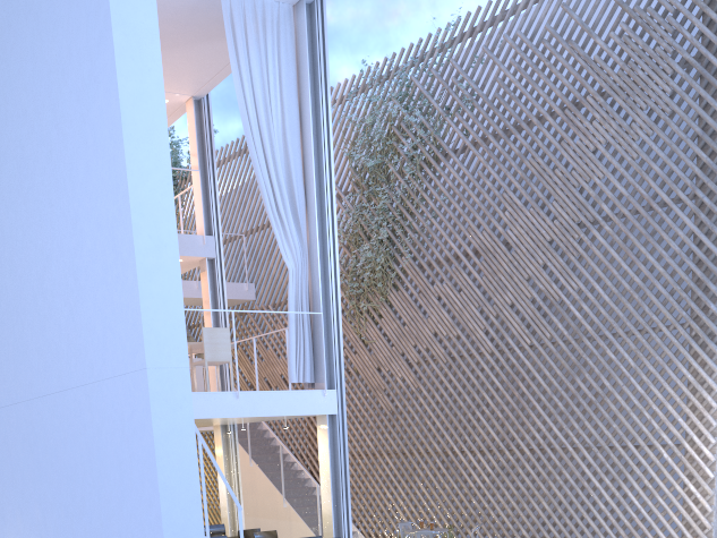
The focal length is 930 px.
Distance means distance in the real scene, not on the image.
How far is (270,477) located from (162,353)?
572cm

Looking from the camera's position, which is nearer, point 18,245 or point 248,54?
point 18,245

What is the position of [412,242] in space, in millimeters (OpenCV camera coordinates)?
(472, -195, 8962)

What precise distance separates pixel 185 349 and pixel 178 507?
2.18 ft

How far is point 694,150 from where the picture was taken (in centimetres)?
674

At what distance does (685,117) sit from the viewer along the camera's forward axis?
6834 mm

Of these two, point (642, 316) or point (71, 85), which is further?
point (642, 316)

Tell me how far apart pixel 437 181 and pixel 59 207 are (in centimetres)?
414

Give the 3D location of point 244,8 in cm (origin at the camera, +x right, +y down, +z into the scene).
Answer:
(-71, -146, 699)

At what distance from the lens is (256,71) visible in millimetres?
6924

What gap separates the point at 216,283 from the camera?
846 cm

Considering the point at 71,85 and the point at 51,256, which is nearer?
the point at 71,85

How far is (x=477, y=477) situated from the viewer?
7953mm

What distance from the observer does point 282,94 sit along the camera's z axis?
23.0ft

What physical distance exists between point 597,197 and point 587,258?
388 mm

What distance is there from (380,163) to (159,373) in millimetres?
5400

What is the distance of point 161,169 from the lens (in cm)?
431

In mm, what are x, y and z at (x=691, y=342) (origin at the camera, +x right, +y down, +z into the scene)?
(2193, 450, 6529)

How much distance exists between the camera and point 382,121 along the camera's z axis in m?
9.40

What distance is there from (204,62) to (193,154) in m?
0.86

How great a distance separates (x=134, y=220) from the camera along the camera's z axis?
4.21m

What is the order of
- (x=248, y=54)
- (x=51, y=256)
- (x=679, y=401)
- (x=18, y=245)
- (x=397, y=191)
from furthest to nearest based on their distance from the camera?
1. (x=397, y=191)
2. (x=248, y=54)
3. (x=679, y=401)
4. (x=18, y=245)
5. (x=51, y=256)

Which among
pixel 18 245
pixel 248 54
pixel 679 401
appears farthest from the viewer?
pixel 248 54
